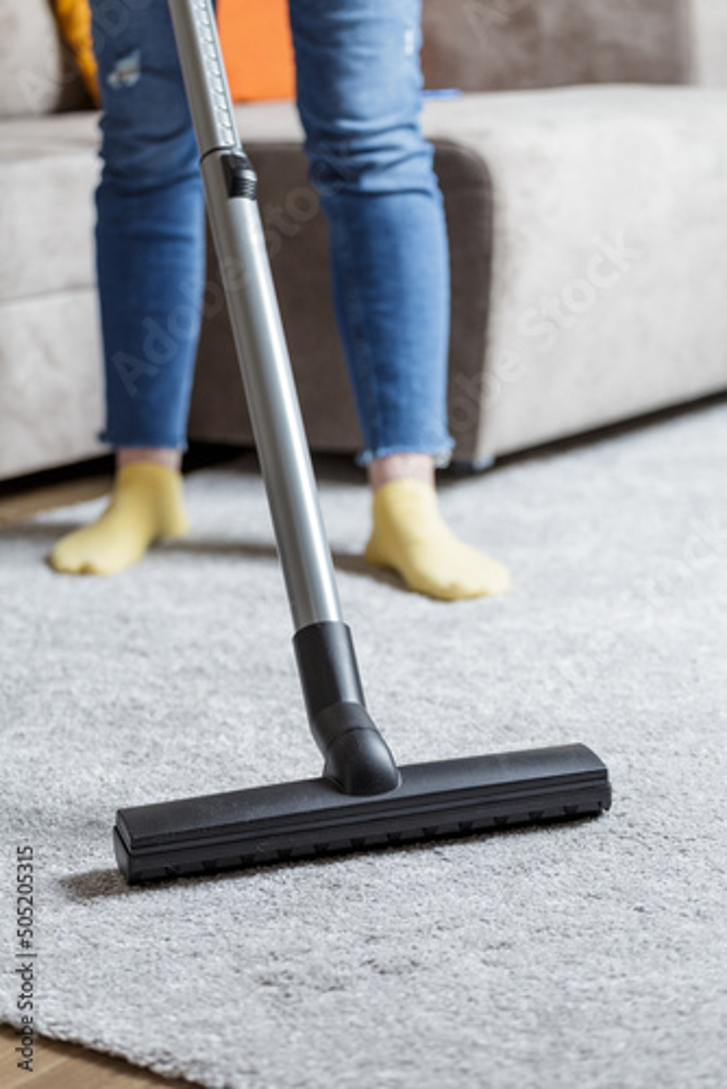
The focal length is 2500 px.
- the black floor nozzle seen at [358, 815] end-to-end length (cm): 37.4
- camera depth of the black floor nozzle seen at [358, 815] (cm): 187.9
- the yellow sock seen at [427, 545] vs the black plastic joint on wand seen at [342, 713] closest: black plastic joint on wand
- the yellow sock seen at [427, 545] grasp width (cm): 7.4
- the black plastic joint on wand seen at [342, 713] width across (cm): 4.3
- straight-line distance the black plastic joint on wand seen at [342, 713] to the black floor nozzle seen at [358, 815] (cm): 8.6
